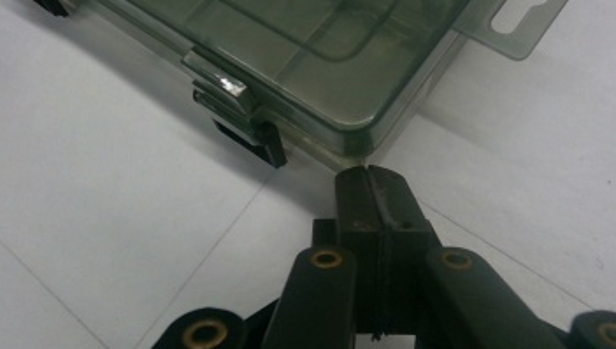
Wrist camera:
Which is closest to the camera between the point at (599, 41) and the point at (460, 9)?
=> point at (460, 9)
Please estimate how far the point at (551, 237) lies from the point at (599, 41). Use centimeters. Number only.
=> 7.4
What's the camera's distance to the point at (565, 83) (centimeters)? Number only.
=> 12.5
